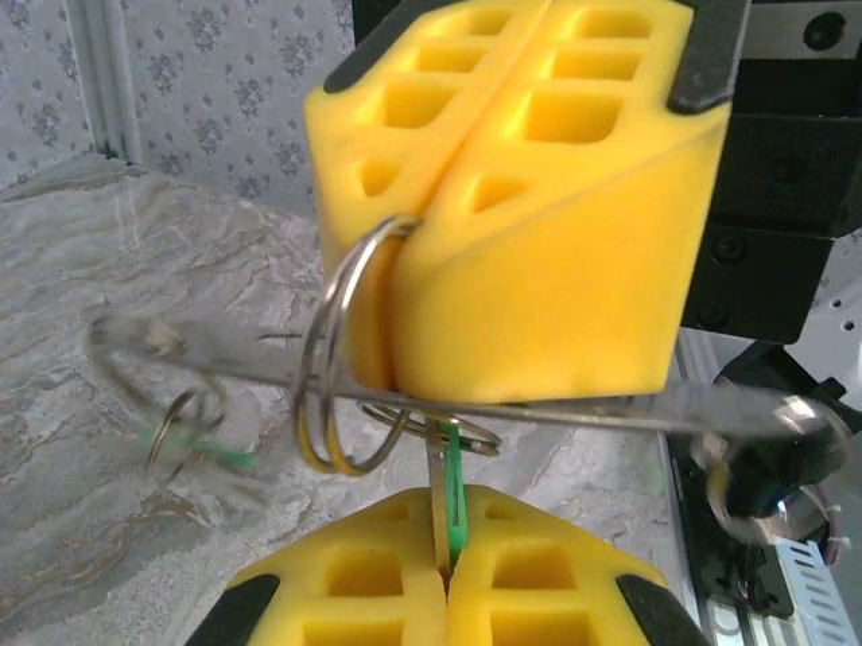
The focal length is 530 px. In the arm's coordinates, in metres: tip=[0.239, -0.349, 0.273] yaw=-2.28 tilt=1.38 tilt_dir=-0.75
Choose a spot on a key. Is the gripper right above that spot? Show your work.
Key: pixel (454, 491)
Where the gripper would land: (445, 522)
Offset right in the image ≈ -0.003 m
Offset up in the image ≈ -0.009 m, ignoring height (the point only appears above the landing spot because of the viewpoint)
Image right, in the arm's axes = (cos(yaw), sin(yaw)) = (cos(-2.28), sin(-2.28)) = (-0.651, -0.759)
Image up, in the arm's axes = (-sin(yaw), cos(yaw)) = (0.759, -0.651)
Move = offset right · image right + offset up · image up = -0.003 · (-0.651, -0.759) + (-0.009) · (0.759, -0.651) = (-0.005, 0.008) m
Goal = tip + move = (0.239, -0.349) + (-0.005, 0.008) = (0.234, -0.341) m
Length of the move = √((-0.005)² + 0.008²) = 0.009 m
Lined up (within 0.02 m)? 0.009 < 0.02, so yes
